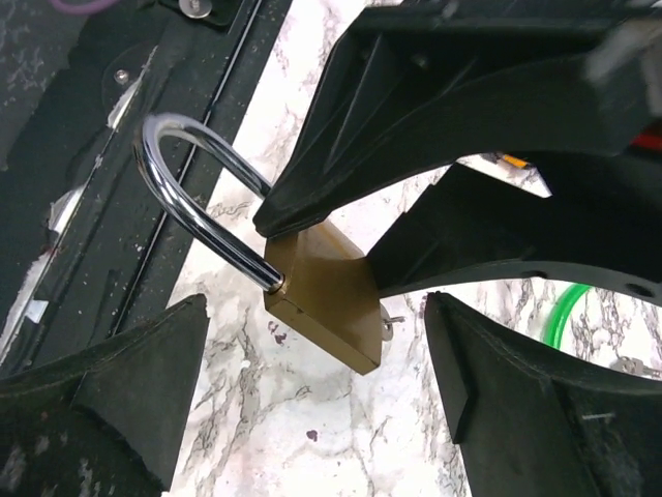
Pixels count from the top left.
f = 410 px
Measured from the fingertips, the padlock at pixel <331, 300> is 0.8 cm away.
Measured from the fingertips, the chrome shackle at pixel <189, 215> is 5.8 cm away.
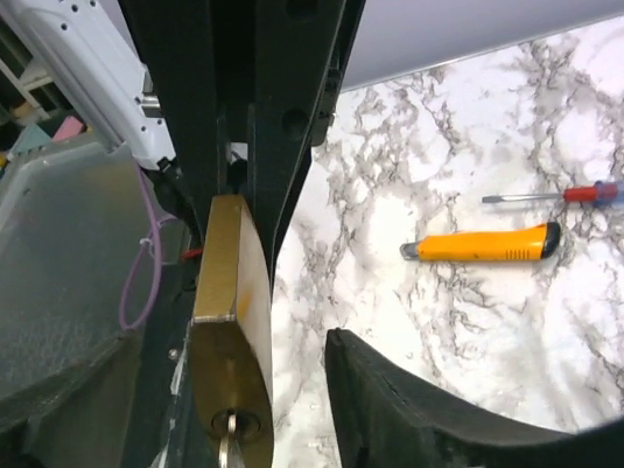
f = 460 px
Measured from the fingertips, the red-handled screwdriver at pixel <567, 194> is 43.6 cm away.
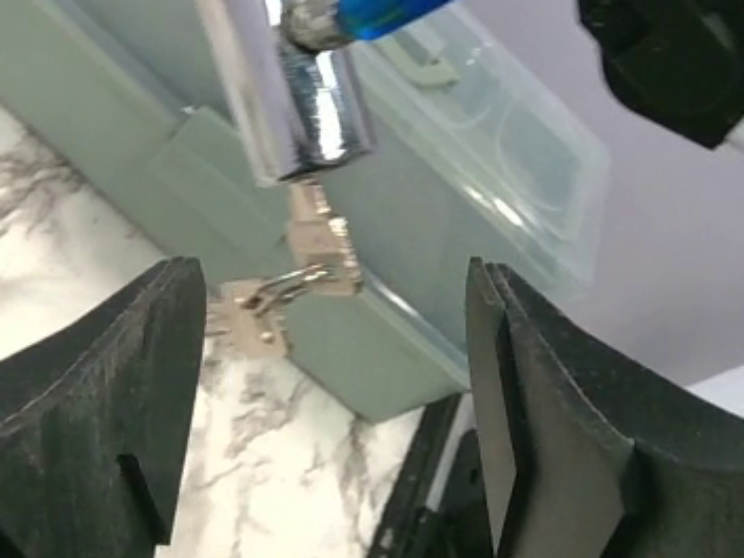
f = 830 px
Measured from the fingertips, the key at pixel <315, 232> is 1.0 cm away.
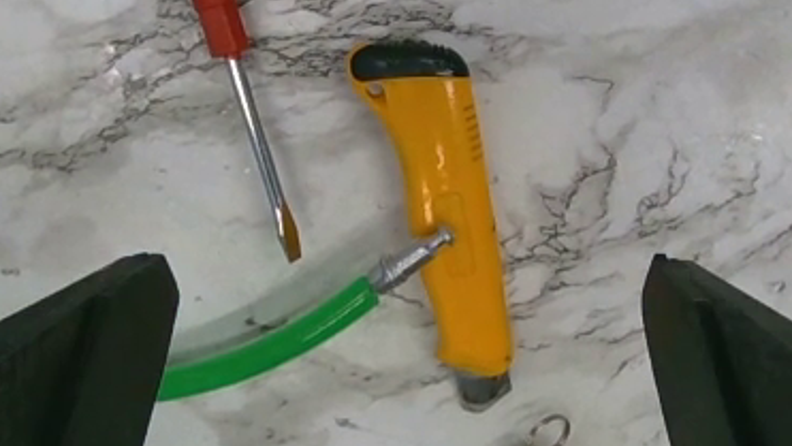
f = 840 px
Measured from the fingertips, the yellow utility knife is 13.8 cm away.
